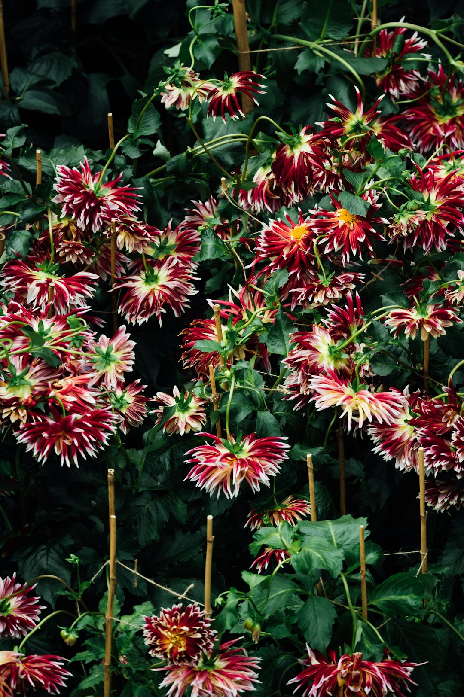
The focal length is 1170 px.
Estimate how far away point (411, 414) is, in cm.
155.9
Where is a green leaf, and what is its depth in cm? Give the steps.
Pixel: (317, 622)
Endpoints: (317, 595), (317, 650)
Span in pixels = 650 − 595 = 55 px
Real span ≈ 6.6 cm
Depth = focal length × real span / span in pixels = 1170 × 6.6 / 55 = 140.4 cm
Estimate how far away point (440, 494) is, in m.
1.584
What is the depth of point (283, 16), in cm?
196.8
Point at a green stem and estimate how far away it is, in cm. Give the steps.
Pixel: (42, 623)
Endpoints: (17, 647), (66, 610)
Span in pixels = √((66 − 17)² + (647 − 610)²) = 61 px
Real span ≈ 7.7 cm
Depth = focal length × real span / span in pixels = 1170 × 7.7 / 61 = 147.7 cm
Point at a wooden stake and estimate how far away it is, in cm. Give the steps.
Pixel: (422, 510)
Endpoints: (420, 447), (424, 573)
Span in pixels = √((424 − 420)² + (573 − 447)²) = 126 px
Real span ≈ 16.1 cm
Depth = focal length × real span / span in pixels = 1170 × 16.1 / 126 = 149.5 cm
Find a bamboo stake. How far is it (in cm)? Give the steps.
Pixel: (112, 232)
Endpoints: (110, 111), (114, 333)
Span in pixels = √((114 − 110)² + (333 − 111)²) = 222 px
Real span ≈ 34.7 cm
Depth = focal length × real span / span in pixels = 1170 × 34.7 / 222 = 182.9 cm
